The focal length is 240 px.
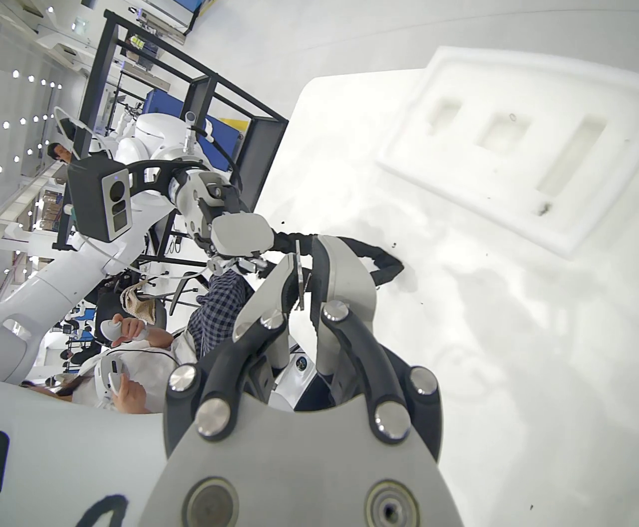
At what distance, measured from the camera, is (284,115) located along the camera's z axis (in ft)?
5.81

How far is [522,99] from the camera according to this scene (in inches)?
10.85

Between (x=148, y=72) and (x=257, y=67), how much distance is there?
11.182ft

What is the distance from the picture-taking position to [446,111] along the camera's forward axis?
346 millimetres

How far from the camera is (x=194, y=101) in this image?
99.2cm

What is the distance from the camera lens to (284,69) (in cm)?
186.3

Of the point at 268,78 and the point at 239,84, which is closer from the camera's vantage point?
the point at 268,78

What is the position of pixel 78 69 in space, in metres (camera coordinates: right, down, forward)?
(-4.577, -3.674, 4.202)

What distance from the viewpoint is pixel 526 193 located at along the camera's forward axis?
0.871 feet

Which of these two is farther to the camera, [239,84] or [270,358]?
[239,84]

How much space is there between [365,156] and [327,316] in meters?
0.47

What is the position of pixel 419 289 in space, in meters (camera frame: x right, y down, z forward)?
(0.174, 0.057, 0.371)

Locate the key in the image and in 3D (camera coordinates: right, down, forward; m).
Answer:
(300, 286), at (-0.005, 0.016, 0.118)

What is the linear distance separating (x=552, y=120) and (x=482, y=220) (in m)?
0.14

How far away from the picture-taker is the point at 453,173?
12.80 inches

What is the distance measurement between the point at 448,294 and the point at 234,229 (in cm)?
31.2

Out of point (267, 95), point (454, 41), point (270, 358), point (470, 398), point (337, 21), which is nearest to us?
point (270, 358)

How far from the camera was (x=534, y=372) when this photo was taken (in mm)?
260
